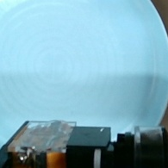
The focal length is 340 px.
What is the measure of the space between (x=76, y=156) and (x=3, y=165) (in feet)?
0.103

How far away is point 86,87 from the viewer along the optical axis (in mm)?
267

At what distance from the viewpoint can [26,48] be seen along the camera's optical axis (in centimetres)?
26.5

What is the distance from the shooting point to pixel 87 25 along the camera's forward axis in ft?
0.830

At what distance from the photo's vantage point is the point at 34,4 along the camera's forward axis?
254 mm

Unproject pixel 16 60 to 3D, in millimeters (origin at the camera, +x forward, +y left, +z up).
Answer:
(268, 53, 19)

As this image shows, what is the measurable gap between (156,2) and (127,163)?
0.150 meters

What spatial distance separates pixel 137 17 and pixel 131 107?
2.79 inches

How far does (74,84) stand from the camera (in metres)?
0.268

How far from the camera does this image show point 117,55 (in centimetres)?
25.6

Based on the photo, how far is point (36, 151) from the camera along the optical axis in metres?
0.136

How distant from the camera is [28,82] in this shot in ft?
0.893

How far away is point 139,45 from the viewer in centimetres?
24.9

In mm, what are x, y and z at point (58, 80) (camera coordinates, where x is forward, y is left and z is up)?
(269, 20, 3)

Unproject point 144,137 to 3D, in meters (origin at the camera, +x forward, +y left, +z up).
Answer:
(0.141, -0.025, -0.022)
